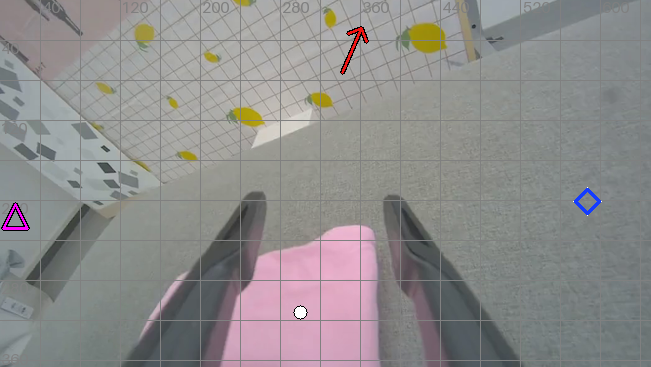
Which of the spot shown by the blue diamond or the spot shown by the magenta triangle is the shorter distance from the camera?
The spot shown by the blue diamond
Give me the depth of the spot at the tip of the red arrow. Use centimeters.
77.6 cm
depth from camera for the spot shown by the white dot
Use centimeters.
18.2 cm
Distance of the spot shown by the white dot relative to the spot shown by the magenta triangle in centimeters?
214.7 cm
